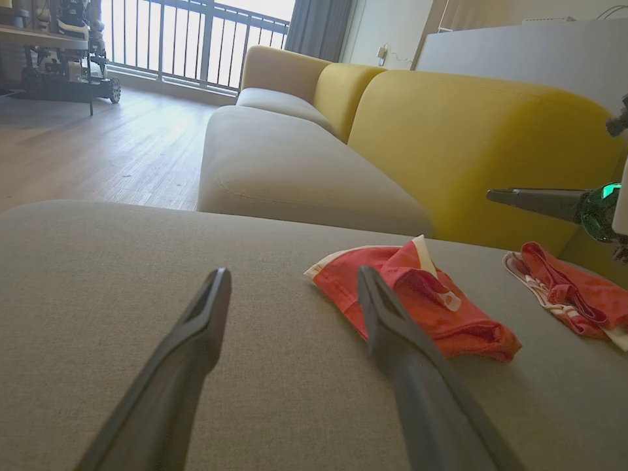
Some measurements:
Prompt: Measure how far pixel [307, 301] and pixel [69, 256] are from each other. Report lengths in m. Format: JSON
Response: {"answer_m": 0.249}

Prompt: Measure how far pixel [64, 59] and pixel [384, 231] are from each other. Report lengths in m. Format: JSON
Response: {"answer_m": 2.812}

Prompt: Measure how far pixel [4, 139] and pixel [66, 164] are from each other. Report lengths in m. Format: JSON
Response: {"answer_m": 0.430}

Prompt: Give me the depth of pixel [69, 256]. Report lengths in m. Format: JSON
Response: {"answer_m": 0.309}

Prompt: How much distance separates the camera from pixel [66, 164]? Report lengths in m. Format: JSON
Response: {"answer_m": 1.345}

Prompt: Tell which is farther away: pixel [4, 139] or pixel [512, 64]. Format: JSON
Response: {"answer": "pixel [4, 139]"}

